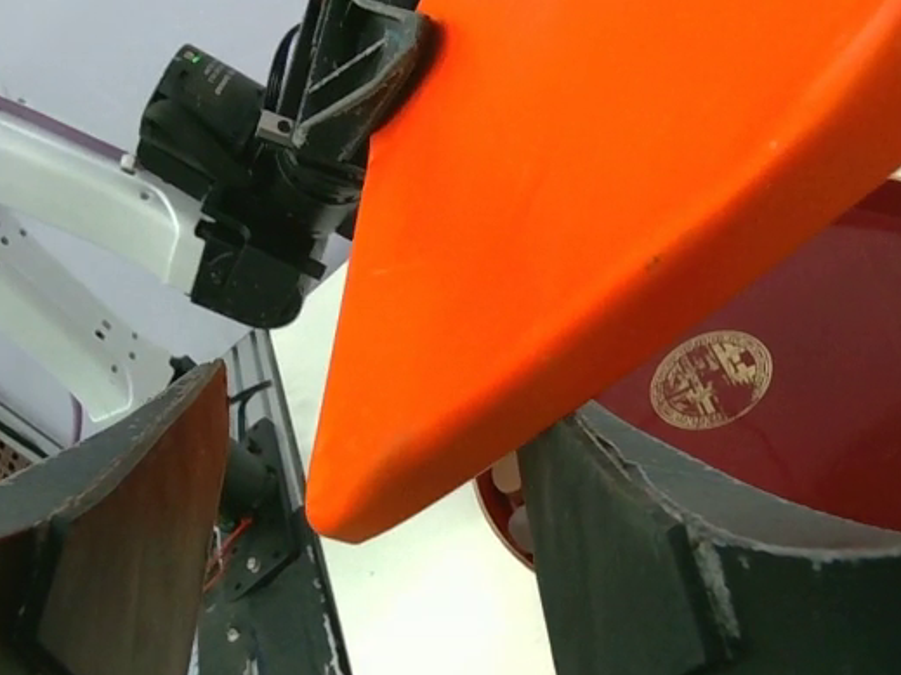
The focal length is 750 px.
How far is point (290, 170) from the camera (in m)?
0.374
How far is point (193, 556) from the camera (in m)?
0.118
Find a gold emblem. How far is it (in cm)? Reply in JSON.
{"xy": [709, 382], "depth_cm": 43.1}
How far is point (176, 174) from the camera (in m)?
0.402
